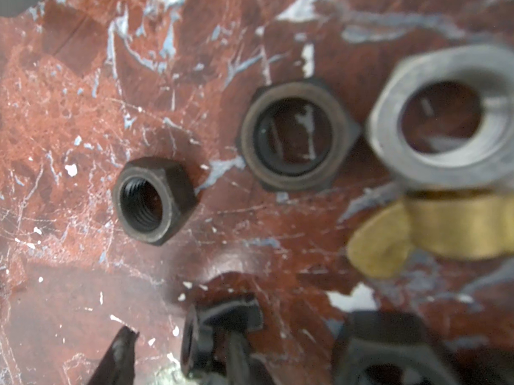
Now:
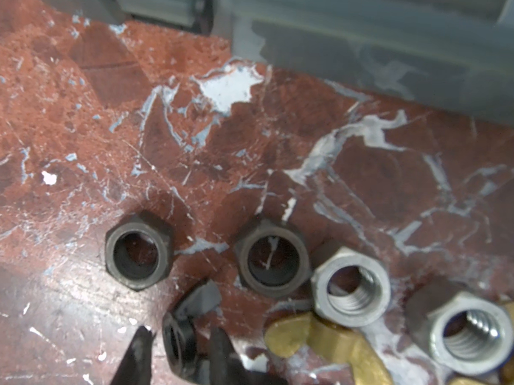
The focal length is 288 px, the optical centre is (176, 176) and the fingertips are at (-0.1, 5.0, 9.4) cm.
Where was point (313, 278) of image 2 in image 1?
[371, 135]
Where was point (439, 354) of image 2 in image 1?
out of view
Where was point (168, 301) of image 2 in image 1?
[213, 250]
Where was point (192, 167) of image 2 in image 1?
[174, 85]
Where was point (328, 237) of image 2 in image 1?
[389, 67]
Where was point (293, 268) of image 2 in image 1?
[331, 135]
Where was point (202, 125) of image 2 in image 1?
[164, 31]
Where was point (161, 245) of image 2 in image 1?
[157, 181]
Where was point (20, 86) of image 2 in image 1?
[26, 102]
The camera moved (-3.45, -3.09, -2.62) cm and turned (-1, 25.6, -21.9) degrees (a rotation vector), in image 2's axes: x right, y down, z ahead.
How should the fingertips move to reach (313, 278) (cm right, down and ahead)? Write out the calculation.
Match in image 1: (371, 135)
Lens distortion: small
Corrected for the turn = (371, 135) rotated by (1, -25.6, 21.9) degrees = (223, 178)
Disparity in y = 178 − 278 = -100 px
Pixels from centre = 178 − 176 = 2 px
Depth = (focal length × move down − pixels from centre × move ahead) / disparity = (288 × (-3.09) − 2 × (-2.62)) / (-100) = (-889.92 − (-5.24)) / (-100) = -884.68 / (-100) = 8.8 cm
Right of the camera ≈ 4.2 cm
Down from the camera ≈ 2.9 cm
Offset = (right, down, depth) − fingertips = (4.2, 2.9, 8.8) − (-0.1, 5.0, 9.4) = (4.3, -2.1, -0.6) cm
Is that point where the fingertips would close? no
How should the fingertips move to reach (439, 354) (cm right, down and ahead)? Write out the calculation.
Match in image 1: out of view, so can't triangulate
Depth ≈ 9.2 cm
Right of the camera ≈ 8.4 cm
Down from the camera ≈ 5.3 cm
Offset = (right, down, depth) − fingertips = (8.4, 5.3, 9.2) − (-0.1, 5.0, 9.4) = (8.5, 0.3, -0.2) cm
Is that point where the fingertips would close? no
